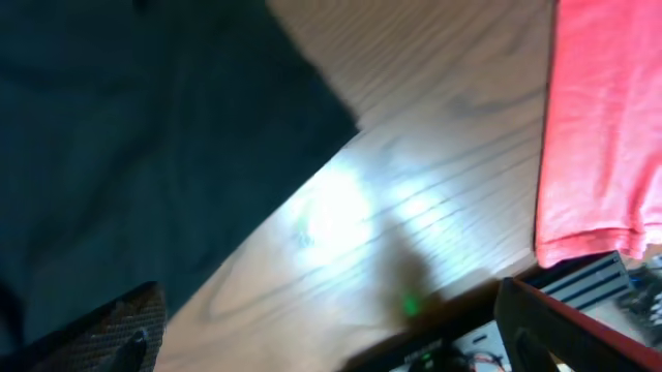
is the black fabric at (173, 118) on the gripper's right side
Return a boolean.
false
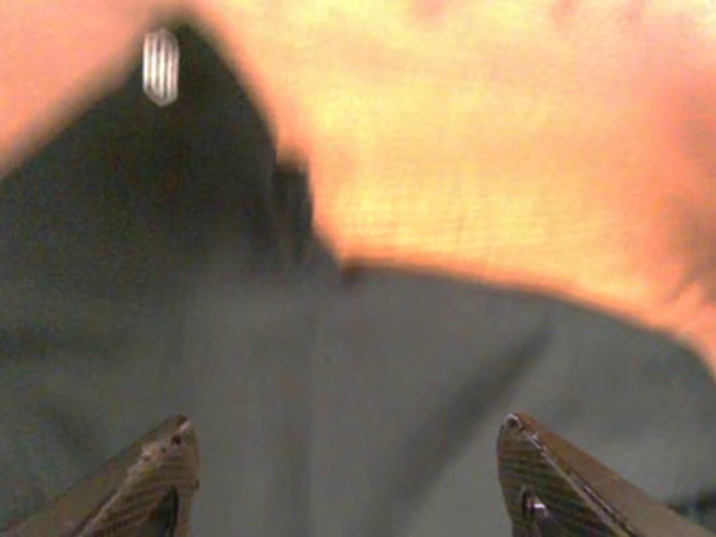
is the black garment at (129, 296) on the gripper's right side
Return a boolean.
false
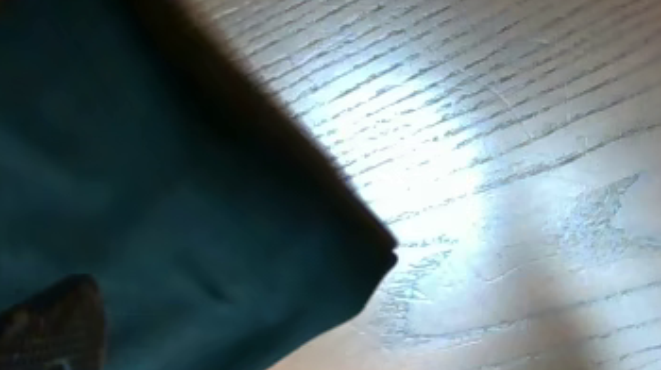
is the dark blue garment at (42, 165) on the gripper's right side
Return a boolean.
false
